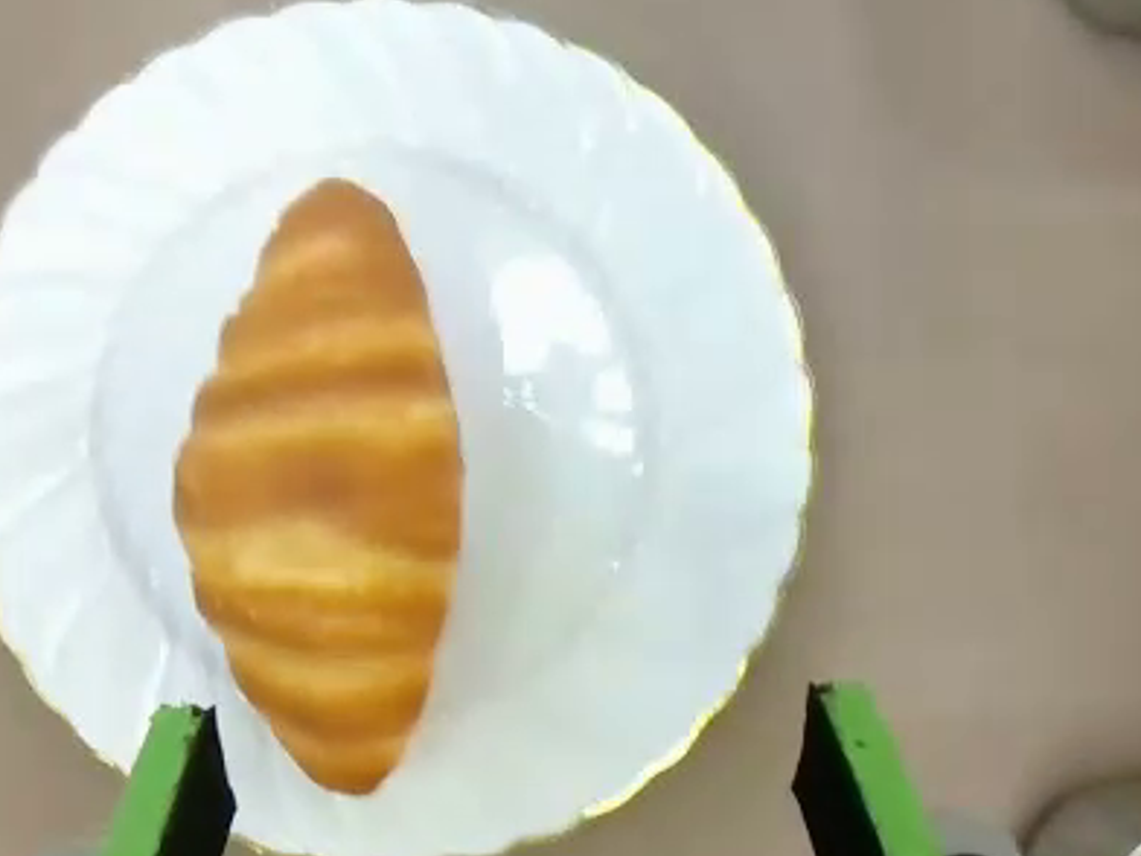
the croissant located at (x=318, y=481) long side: 5.6 inches
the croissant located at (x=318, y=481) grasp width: 2.6 inches
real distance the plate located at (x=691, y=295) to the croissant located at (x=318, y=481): 4.0 inches
